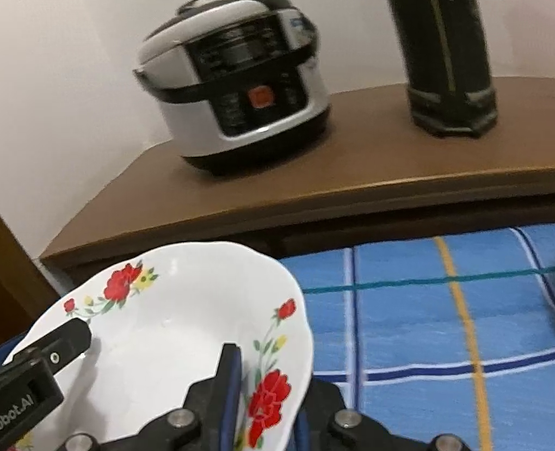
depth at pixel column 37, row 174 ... 436 mm.
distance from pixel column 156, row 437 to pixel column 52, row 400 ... 56 mm.
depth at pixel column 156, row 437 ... 63 mm.
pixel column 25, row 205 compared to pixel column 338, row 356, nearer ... Pixel column 338, row 356.
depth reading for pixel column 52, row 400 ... 85 mm.
